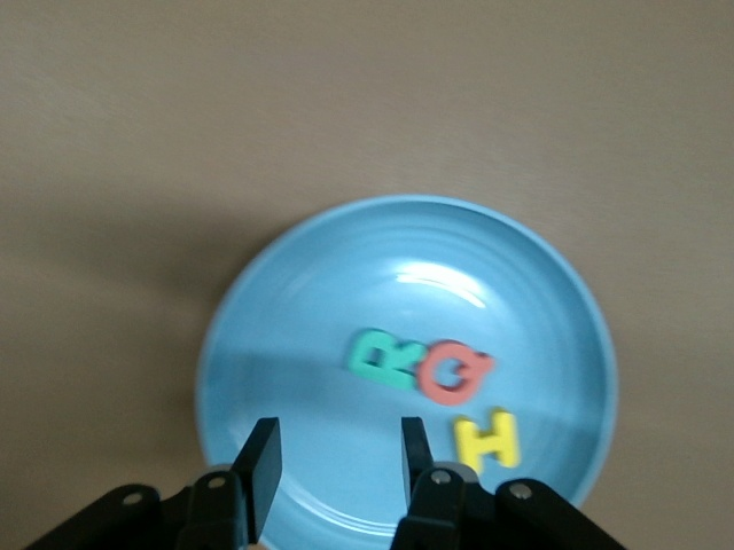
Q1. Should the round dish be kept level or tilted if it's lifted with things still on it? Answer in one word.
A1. Level

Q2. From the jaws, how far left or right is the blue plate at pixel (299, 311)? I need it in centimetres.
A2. Something like 2.3 cm to the left.

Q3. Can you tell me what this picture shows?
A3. A robot gripper is positioned over a blue plate holding three colorful letters: a green R, a red G and a yellow H.

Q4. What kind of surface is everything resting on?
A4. A plain tan-brown surface

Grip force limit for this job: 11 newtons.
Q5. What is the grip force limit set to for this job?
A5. The grip force limit is 11 newtons.

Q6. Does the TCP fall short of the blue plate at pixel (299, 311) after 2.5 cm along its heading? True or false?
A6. true

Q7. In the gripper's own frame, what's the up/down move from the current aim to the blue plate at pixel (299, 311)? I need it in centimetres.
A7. Move 3.7 cm up.

